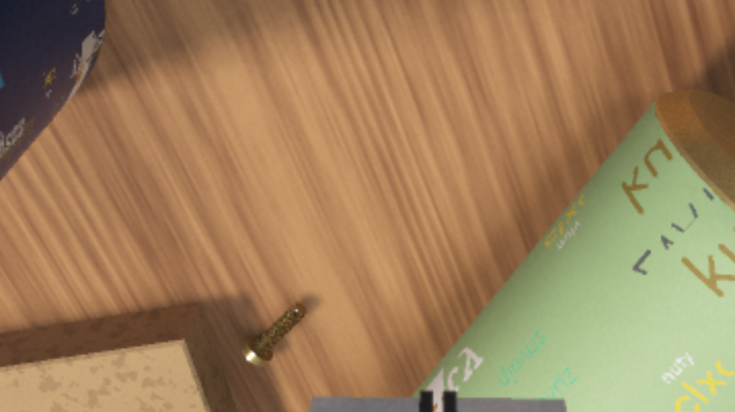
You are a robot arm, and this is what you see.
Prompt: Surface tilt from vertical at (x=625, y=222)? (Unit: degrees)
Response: about 25 deg

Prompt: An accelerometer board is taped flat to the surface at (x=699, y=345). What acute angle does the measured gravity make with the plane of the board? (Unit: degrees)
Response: about 69 deg

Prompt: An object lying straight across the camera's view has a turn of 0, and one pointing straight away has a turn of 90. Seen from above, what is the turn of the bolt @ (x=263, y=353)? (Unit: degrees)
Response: about 49 deg

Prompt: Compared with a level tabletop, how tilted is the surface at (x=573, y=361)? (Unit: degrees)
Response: about 44 deg

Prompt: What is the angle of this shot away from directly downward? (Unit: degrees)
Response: about 27 deg

